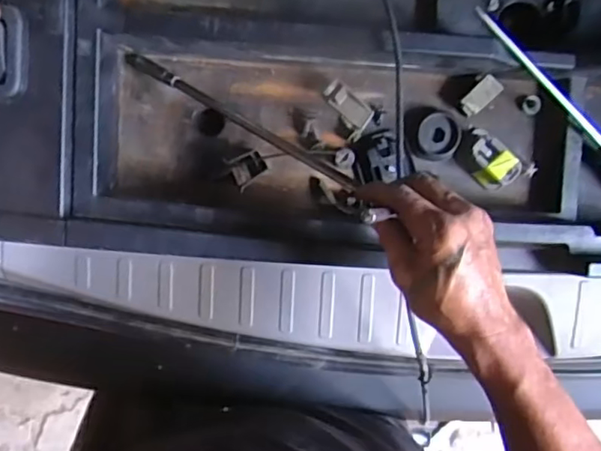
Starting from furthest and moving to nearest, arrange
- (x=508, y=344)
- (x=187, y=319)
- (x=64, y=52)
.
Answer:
1. (x=187, y=319)
2. (x=64, y=52)
3. (x=508, y=344)

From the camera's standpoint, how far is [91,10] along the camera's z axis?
1.625 ft

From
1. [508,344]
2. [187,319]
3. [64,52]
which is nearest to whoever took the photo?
[508,344]

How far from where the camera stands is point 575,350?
2.018 feet

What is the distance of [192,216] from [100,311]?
158mm

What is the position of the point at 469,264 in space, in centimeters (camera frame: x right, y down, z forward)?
(11.7, 2.7, 39.6)

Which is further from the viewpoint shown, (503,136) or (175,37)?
(503,136)

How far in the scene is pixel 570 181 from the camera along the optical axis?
1.914 ft

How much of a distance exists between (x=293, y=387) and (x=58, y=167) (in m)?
0.348

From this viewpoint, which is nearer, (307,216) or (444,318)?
(444,318)

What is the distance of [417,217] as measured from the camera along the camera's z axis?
40.3cm

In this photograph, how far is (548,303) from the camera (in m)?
0.605

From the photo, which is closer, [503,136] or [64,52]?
[64,52]

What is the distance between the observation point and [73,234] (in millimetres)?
485

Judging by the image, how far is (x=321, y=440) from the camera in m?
0.408

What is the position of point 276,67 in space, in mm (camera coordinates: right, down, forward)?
(-24, -160, 581)

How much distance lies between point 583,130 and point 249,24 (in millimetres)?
349

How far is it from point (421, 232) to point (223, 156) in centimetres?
23.8

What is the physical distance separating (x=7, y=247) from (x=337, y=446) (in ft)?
1.166

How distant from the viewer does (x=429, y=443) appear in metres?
1.385

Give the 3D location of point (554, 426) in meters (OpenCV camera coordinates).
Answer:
(0.166, 0.131, 0.375)

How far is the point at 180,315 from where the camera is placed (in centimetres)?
56.9

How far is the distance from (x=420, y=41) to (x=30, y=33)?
0.337m
